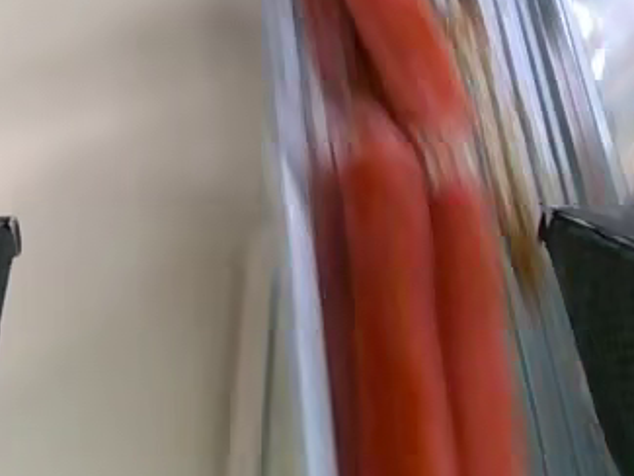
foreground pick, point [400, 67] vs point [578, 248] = Point [578, 248]
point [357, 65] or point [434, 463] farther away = Point [357, 65]
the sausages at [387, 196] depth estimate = 14.4 centimeters
